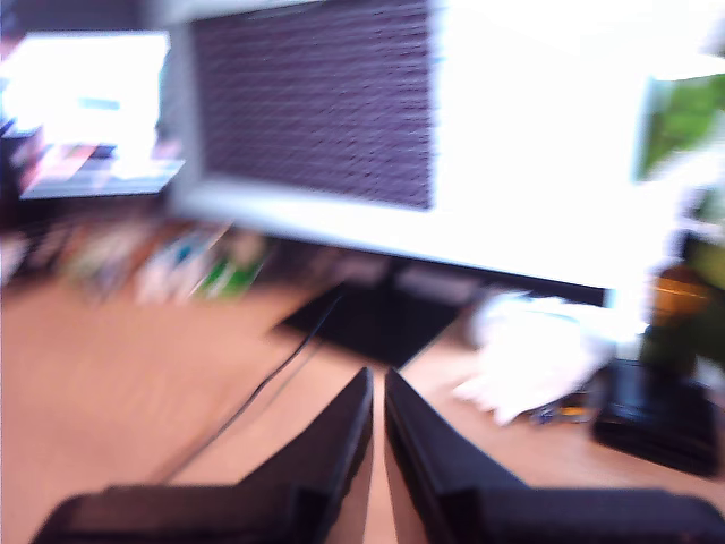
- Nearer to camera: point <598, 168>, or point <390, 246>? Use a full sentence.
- Comparing point <598, 168> and point <390, 246>, the smaller distance from the camera belongs to point <598, 168>.
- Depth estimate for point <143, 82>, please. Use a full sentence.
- Point <143, 82> sits 72.4 cm from the camera.
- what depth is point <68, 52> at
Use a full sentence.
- The camera depth at point <68, 52> is 70.7 cm.
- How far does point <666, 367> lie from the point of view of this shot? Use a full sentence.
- By my estimate, point <666, 367> is 48.9 cm from the camera.
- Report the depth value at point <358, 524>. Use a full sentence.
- Relative to the camera, point <358, 524> sits at a depth of 10.3 cm.
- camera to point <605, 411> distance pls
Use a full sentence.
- In camera coordinates, point <605, 411> has a depth of 45.4 cm.
